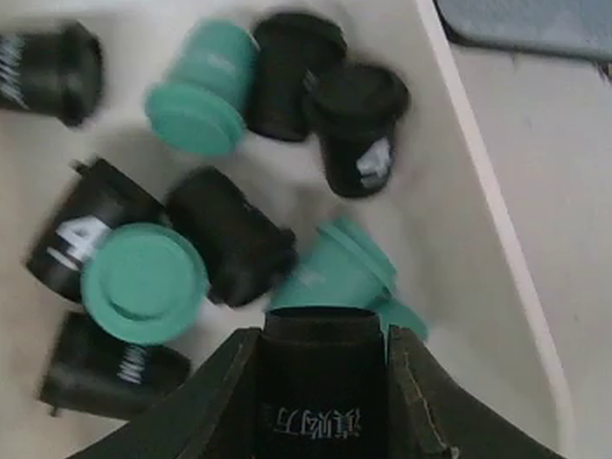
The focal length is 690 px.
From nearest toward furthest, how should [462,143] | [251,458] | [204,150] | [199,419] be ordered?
[199,419] → [251,458] → [462,143] → [204,150]

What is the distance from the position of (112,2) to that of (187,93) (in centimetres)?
6.4

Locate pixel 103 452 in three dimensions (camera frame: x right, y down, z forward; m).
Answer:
(-0.024, 0.027, 0.082)

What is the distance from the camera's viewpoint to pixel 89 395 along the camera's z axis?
21.3 centimetres

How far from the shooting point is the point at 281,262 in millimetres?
234

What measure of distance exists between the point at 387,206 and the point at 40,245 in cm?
12.6

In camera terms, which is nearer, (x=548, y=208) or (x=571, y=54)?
(x=571, y=54)

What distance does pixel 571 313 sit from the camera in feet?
0.90

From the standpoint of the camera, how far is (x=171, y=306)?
0.683ft

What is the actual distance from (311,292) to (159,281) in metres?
0.05

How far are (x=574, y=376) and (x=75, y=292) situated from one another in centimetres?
19.2

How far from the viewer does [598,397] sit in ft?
0.88

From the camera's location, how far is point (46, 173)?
0.823 ft

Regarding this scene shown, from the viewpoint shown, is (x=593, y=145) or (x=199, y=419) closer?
(x=199, y=419)

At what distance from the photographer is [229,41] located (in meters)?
0.25

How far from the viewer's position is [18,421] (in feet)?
0.71

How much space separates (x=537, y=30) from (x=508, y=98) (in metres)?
0.05

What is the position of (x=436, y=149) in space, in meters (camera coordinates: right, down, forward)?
(0.044, -0.027, 0.232)

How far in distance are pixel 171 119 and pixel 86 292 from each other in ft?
0.22

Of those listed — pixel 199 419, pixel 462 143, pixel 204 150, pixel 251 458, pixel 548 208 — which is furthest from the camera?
pixel 548 208

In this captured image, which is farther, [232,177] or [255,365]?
[232,177]

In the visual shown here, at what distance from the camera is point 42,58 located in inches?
9.09

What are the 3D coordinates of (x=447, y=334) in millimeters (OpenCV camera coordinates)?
(53, 39, 253)
